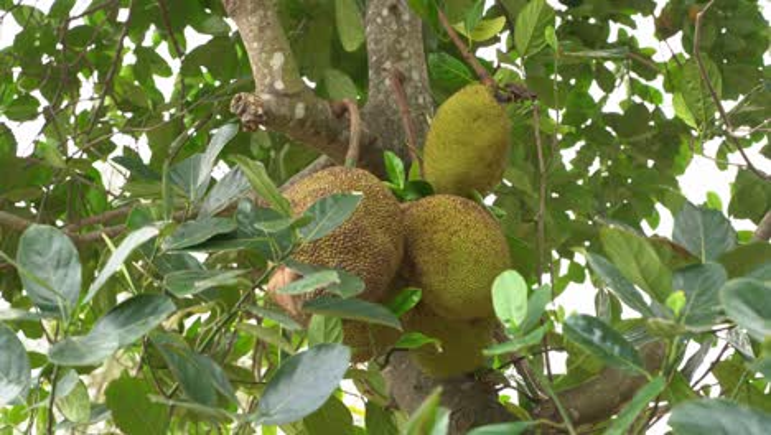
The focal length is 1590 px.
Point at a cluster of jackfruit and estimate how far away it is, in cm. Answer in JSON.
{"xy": [424, 239], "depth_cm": 283.4}
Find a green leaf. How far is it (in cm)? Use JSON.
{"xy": [112, 332], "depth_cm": 206.7}
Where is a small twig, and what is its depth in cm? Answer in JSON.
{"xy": [542, 211], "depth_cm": 290.5}
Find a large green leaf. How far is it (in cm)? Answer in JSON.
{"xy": [302, 384], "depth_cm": 206.1}
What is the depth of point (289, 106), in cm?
291.8
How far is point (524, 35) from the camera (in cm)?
314.9
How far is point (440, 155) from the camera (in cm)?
299.4
